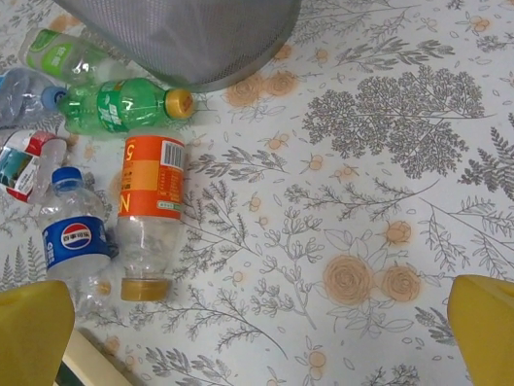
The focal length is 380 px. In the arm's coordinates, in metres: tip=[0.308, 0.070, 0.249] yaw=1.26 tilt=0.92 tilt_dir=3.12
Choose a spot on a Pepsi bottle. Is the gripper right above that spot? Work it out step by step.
Pepsi bottle: at (80, 245)
Going straight down, the gripper lands at: (367, 313)
Gap right in the picture ≈ -0.250 m
Gap up in the picture ≈ 0.065 m
Picture right, in the arm's axes = (cos(yaw), sin(yaw)) = (cos(1.26), sin(1.26)) = (0.306, 0.952)
Picture up, in the arm's axes = (-sin(yaw), cos(yaw)) = (-0.952, 0.306)
Move = gap right * picture right + gap up * picture up = -0.250 * (0.306, 0.952) + 0.065 * (-0.952, 0.306) = (-0.138, -0.218) m
Goal = tip + move = (0.308, 0.070) + (-0.138, -0.218) = (0.170, -0.148) m
Distance to move = sqrt((-0.138)^2 + (-0.218)^2) = 0.258 m
Lined up (within 0.02 m)? 0.258 >= 0.02, so no
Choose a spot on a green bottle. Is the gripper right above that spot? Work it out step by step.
Green bottle: at (122, 105)
Going straight down, the gripper lands at: (367, 313)
Gap right in the picture ≈ -0.212 m
Gap up in the picture ≈ 0.203 m
Picture right, in the arm's axes = (cos(yaw), sin(yaw)) = (cos(1.26), sin(1.26)) = (0.306, 0.952)
Picture up, in the arm's axes = (-sin(yaw), cos(yaw)) = (-0.952, 0.306)
Move = gap right * picture right + gap up * picture up = -0.212 * (0.306, 0.952) + 0.203 * (-0.952, 0.306) = (-0.258, -0.140) m
Goal = tip + move = (0.308, 0.070) + (-0.258, -0.140) = (0.050, -0.070) m
Distance to move = sqrt((-0.258)^2 + (-0.140)^2) = 0.294 m
Lined up (within 0.02 m)? 0.294 >= 0.02, so no
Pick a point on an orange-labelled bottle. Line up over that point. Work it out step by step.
Orange-labelled bottle: at (149, 212)
Going straight down, the gripper lands at: (367, 313)
Gap right in the picture ≈ -0.172 m
Gap up in the picture ≈ 0.087 m
Picture right, in the arm's axes = (cos(yaw), sin(yaw)) = (cos(1.26), sin(1.26)) = (0.306, 0.952)
Picture up, in the arm's axes = (-sin(yaw), cos(yaw)) = (-0.952, 0.306)
Move = gap right * picture right + gap up * picture up = -0.172 * (0.306, 0.952) + 0.087 * (-0.952, 0.306) = (-0.135, -0.137) m
Goal = tip + move = (0.308, 0.070) + (-0.135, -0.137) = (0.173, -0.067) m
Distance to move = sqrt((-0.135)^2 + (-0.137)^2) = 0.192 m
Already lined up (within 0.02 m)? 0.192 >= 0.02, so no
